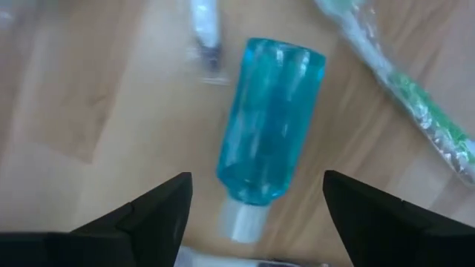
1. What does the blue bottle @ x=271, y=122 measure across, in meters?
Roughly 0.03 m
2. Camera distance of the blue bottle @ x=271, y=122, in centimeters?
Roughly 10 cm
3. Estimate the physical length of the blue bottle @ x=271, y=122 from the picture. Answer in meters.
Roughly 0.09 m
